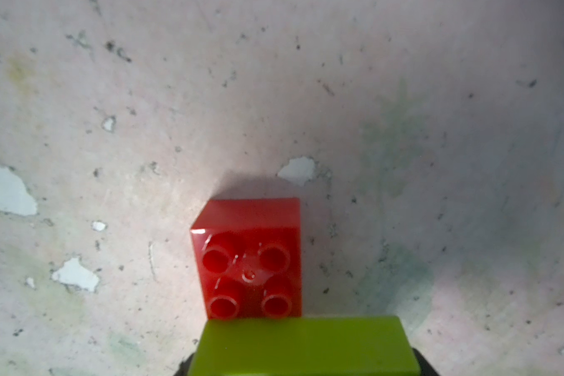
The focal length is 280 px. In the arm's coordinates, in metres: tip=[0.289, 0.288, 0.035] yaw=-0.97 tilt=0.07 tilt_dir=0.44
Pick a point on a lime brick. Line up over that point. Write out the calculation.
Lime brick: at (304, 368)
Spot straight below the gripper: (298, 361)
Error right in the image ~ 0.002 m
Error up in the image ~ 0.021 m, after correcting for the viewing angle (in raw pixels, the point is below the landing spot)
Image right, in the arm's axes = (cos(yaw), sin(yaw)) = (cos(-0.97), sin(-0.97)) = (0.565, -0.825)
Image up, in the arm's axes = (-sin(yaw), cos(yaw)) = (0.825, 0.565)
Move = error right * image right + error up * image up = 0.002 * (0.565, -0.825) + 0.021 * (0.825, 0.565) = (0.018, 0.010) m
Target = tip + move = (0.289, 0.288) + (0.018, 0.010) = (0.307, 0.298) m
Distance to move = sqrt(0.018**2 + 0.010**2) = 0.021 m
Lined up before the move (within 0.02 m)? 0.021 >= 0.02, so no
